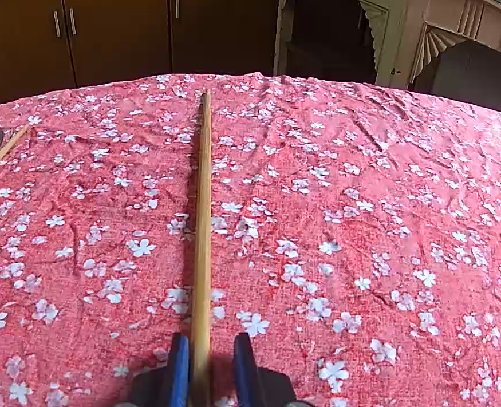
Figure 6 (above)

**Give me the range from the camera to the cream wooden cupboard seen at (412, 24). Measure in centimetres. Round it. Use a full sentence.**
The range from the camera to the cream wooden cupboard seen at (412, 24) is 54 centimetres.

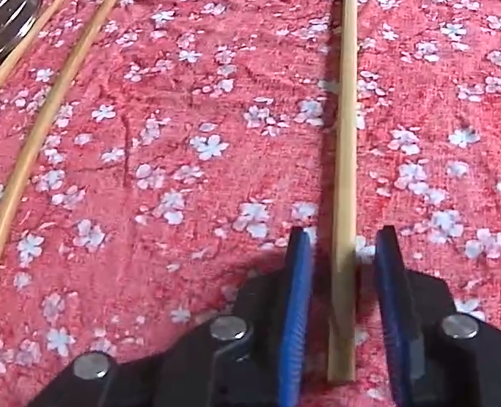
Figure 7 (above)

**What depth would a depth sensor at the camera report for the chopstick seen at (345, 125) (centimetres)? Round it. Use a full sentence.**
The range from the camera to the chopstick seen at (345, 125) is 15 centimetres.

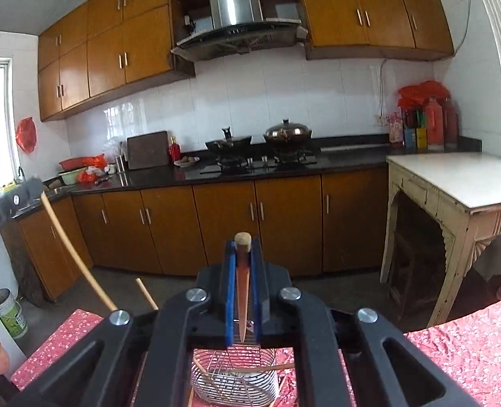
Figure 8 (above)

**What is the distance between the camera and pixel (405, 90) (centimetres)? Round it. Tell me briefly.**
Pixel (405, 90) lies at roughly 147 centimetres from the camera.

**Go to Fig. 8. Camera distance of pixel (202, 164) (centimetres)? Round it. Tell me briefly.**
The distance from the camera to pixel (202, 164) is 176 centimetres.

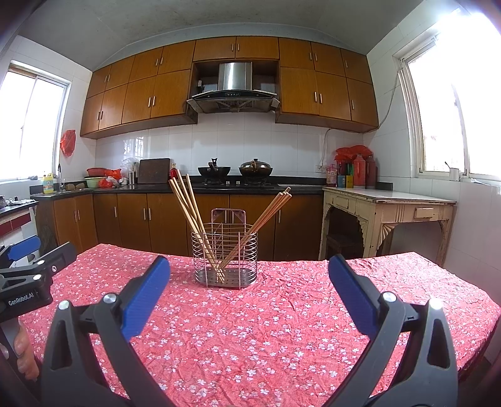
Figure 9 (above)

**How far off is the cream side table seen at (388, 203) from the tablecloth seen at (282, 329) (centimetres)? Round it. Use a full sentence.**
The estimated distance from the cream side table seen at (388, 203) to the tablecloth seen at (282, 329) is 76 centimetres.

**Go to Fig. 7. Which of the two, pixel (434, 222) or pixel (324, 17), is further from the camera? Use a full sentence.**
Measured from the camera, the farther of pixel (434, 222) and pixel (324, 17) is pixel (324, 17).

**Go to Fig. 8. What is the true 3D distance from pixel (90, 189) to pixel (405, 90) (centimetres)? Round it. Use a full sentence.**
Taking depth into account, pixel (90, 189) and pixel (405, 90) are 250 centimetres apart.

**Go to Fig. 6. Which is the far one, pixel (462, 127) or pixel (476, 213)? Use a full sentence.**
From the camera's viewpoint, the farther of pixel (462, 127) and pixel (476, 213) is pixel (462, 127).

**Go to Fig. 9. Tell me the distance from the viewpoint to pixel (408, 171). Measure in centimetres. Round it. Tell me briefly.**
Pixel (408, 171) has a depth from the camera of 124 centimetres.

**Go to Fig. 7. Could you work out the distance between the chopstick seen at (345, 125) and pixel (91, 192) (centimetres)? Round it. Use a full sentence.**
Taking depth into account, the chopstick seen at (345, 125) and pixel (91, 192) are 9 centimetres apart.

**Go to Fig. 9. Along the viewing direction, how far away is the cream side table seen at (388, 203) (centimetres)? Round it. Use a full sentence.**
Along the camera's viewing axis, the cream side table seen at (388, 203) is 72 centimetres out.

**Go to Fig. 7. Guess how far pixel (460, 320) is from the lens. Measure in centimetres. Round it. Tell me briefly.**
Pixel (460, 320) is at a depth of 8 centimetres.

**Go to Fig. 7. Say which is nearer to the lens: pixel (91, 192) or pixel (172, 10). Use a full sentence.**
Of pixel (172, 10) and pixel (91, 192), the one nearer the lens is pixel (91, 192).

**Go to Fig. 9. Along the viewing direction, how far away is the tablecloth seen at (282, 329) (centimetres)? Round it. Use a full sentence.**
Looking through the camera, the tablecloth seen at (282, 329) is about 27 centimetres away.

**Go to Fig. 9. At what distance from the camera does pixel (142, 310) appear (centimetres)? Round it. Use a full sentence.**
Seen from the camera, pixel (142, 310) lies at a depth of 7 centimetres.

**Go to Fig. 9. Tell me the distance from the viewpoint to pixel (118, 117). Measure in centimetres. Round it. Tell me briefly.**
In camera coordinates, pixel (118, 117) has a depth of 161 centimetres.

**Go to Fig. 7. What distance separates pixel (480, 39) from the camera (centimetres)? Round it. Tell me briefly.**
The range from the camera to pixel (480, 39) is 17 centimetres.

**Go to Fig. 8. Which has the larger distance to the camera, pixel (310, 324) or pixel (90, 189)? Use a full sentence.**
Given pixel (310, 324) and pixel (90, 189), the farther one from the lens is pixel (90, 189).

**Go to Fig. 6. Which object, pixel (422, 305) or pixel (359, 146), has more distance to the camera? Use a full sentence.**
When pixel (422, 305) and pixel (359, 146) are compared by camera distance, the farther is pixel (359, 146).

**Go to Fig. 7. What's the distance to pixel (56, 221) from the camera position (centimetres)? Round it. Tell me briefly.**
Pixel (56, 221) is at a depth of 15 centimetres.

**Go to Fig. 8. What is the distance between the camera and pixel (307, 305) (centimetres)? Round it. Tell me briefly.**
The scene depth at pixel (307, 305) is 7 centimetres.

